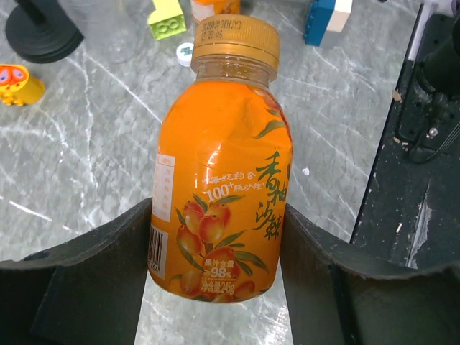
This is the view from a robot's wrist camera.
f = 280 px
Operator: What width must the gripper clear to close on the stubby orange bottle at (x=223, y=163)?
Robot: Probably around 5.6 centimeters.
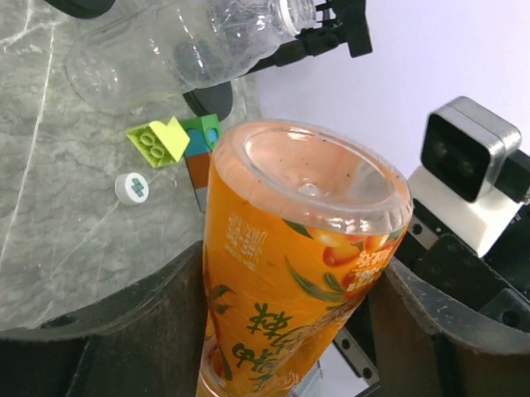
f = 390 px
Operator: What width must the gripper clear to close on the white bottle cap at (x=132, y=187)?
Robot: Probably around 2.9 centimeters.
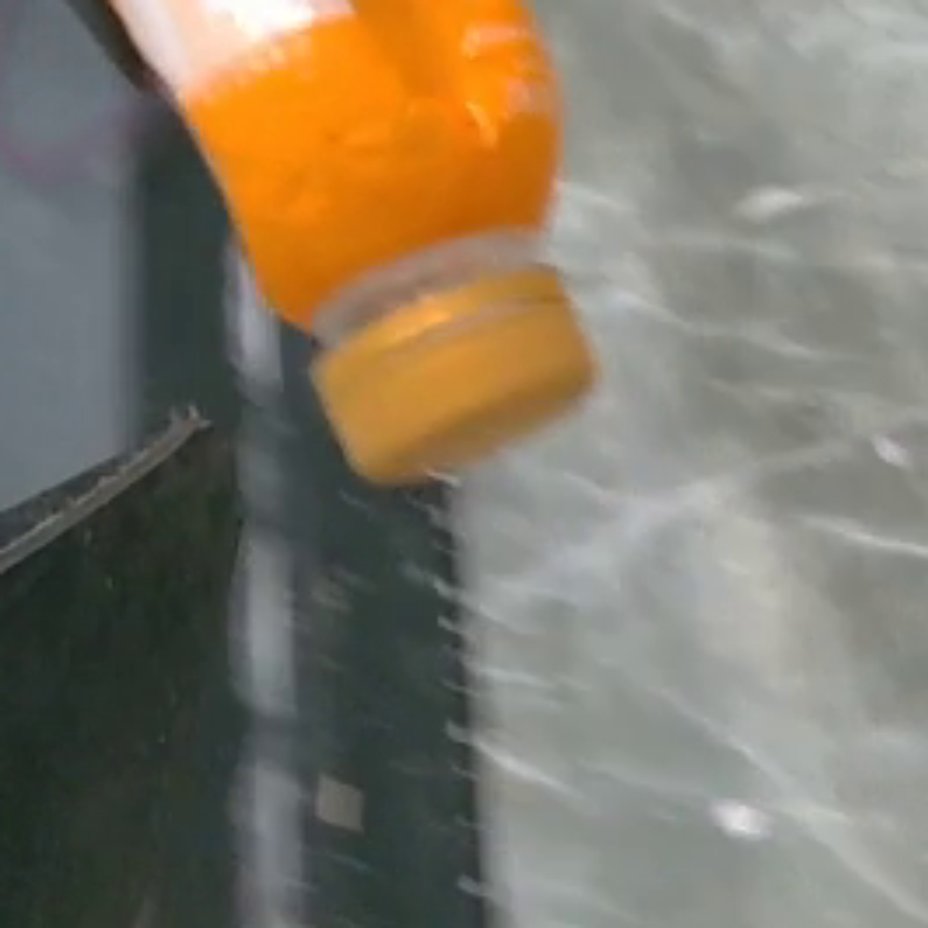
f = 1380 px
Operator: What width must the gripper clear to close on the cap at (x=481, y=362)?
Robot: Probably around 2.4 centimeters.
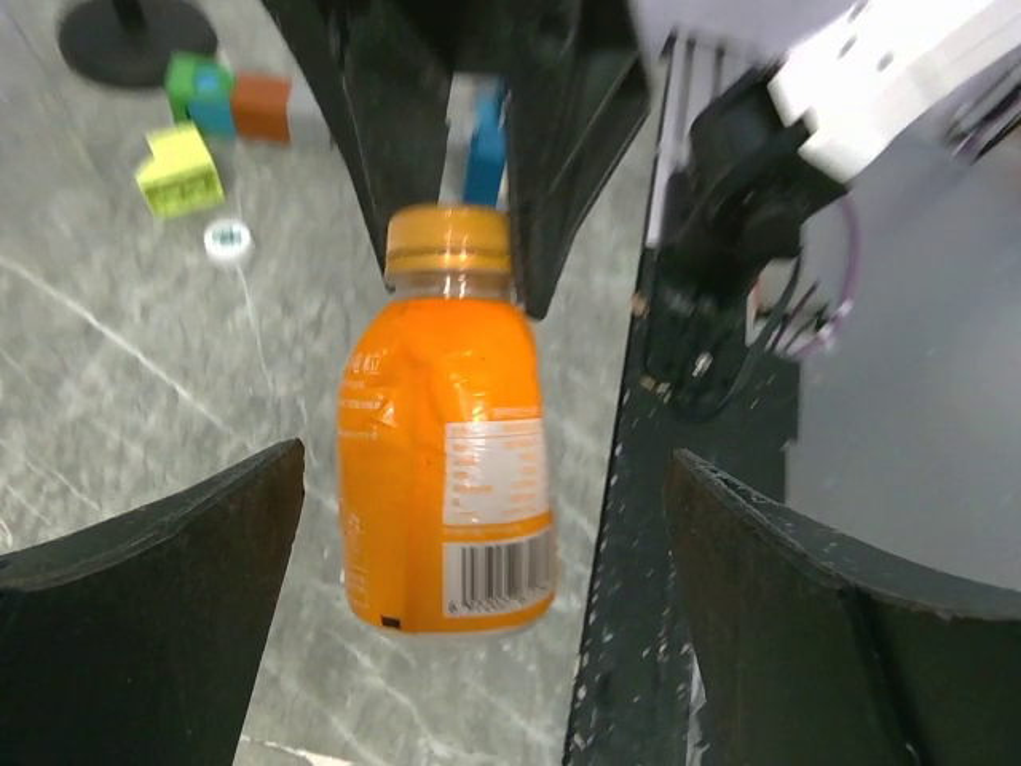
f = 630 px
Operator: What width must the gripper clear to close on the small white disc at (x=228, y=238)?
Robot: Probably around 2.9 centimeters.
